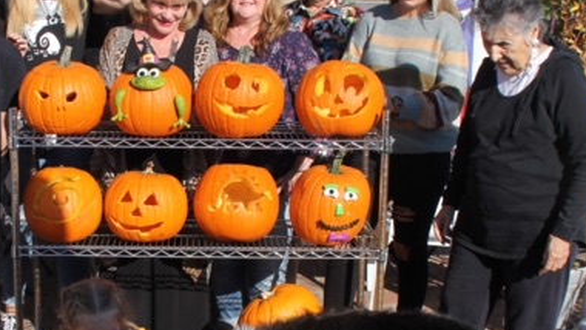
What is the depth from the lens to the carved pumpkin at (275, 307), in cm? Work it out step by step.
Opposite edges: (238, 320), (321, 302)
True span across the view ~ 38.8 cm
Span in pixels = sqrt((321 - 238)**2 + (320 - 302)**2) = 85 px
Focal length ~ 1030 px
Distance = focal length * true span / span in pixels = 1030 * 38.8 / 85 = 470.2 cm
